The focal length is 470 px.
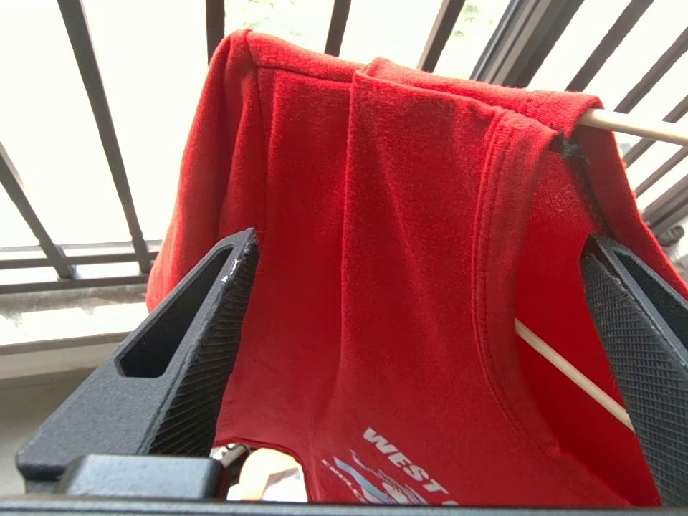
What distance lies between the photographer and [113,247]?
940mm

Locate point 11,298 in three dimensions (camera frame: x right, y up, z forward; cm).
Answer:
(-62.8, -7.7, 92.2)

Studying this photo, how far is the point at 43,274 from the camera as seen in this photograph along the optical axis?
909 millimetres

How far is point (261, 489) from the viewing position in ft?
2.468

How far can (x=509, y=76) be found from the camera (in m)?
0.755

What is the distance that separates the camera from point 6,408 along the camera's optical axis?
41.91 inches

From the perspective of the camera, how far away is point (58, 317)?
3.026 ft

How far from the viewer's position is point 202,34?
0.653m

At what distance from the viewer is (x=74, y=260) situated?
3.011 ft

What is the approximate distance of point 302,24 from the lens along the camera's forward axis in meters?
0.692
